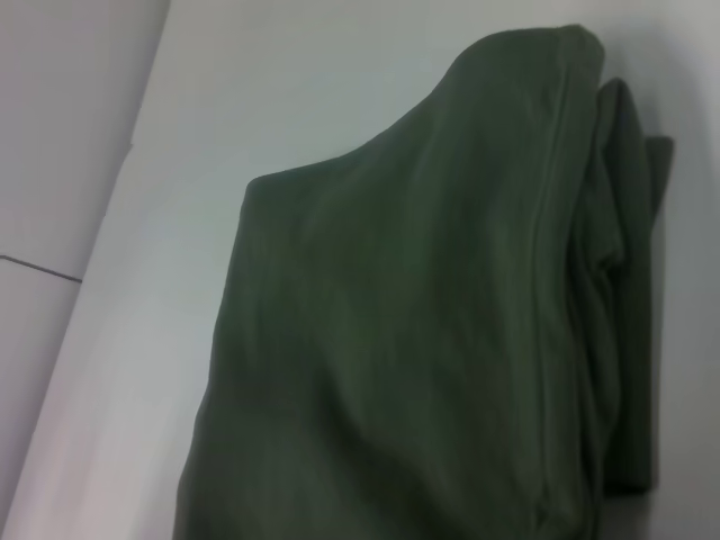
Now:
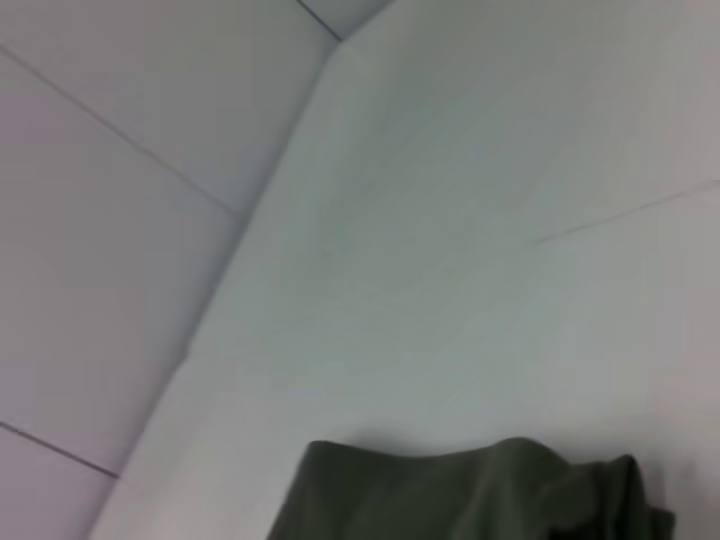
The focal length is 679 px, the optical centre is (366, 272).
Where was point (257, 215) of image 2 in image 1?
out of view
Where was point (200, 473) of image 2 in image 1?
[157, 256]
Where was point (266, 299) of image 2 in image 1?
[201, 69]
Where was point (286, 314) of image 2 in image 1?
[224, 78]
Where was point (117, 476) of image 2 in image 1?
[81, 280]
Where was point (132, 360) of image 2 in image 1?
[69, 159]
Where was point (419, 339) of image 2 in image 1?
[370, 61]
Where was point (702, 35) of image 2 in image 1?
out of view
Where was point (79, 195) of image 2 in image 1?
out of view
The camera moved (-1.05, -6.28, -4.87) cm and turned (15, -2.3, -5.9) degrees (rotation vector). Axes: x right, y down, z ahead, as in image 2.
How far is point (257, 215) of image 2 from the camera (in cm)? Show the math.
In image 1: out of view, so can't triangulate
Depth ≈ 96.8 cm
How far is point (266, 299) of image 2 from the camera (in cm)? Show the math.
In image 1: (201, 69)
Lens distortion: small
Without the rotation = (201, 69) rotated by (-15, 2.3, 5.9) degrees = (248, 240)
Parallax in y = 240 − 299 = -59 px
Pixels from centre = 240 − 272 = -32 px
Depth = (focal length × move down − pixels from centre × move ahead) ÷ parallax = (679 × (-6.28) − (-32) × (-4.87)) ÷ (-59) = (-4264.12 − 155.84) ÷ (-59) = -4419.96 ÷ (-59) = 74.9 cm
